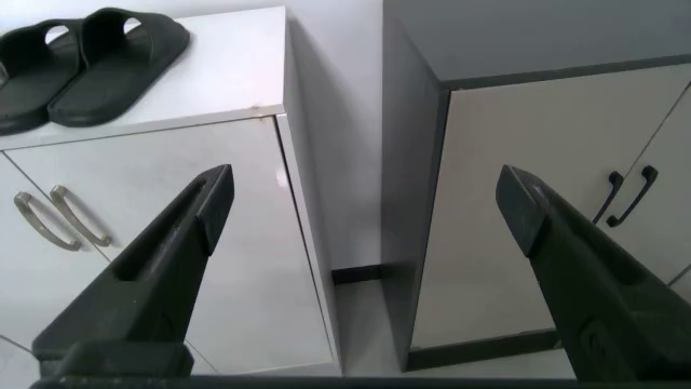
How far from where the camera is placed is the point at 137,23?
17.12 inches

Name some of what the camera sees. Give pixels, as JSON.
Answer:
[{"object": "black slippers", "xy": [93, 59]}]

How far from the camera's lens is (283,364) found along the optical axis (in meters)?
0.70

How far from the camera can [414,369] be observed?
0.71 metres
